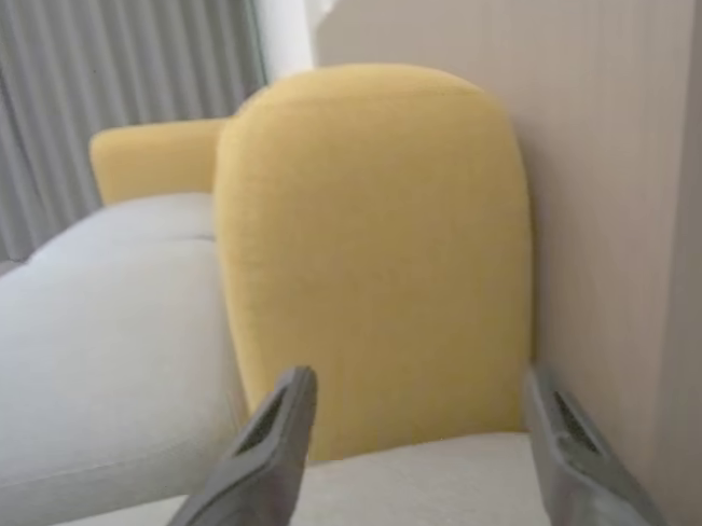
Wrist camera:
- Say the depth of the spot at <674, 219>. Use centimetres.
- 36.7 centimetres
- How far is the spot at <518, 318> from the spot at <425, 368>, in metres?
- 0.112 metres
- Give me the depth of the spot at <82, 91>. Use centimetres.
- 339.3 centimetres
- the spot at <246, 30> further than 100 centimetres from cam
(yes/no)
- Yes
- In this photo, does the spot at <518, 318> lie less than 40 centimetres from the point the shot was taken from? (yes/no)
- No
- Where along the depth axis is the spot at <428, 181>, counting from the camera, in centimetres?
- 48.8 centimetres
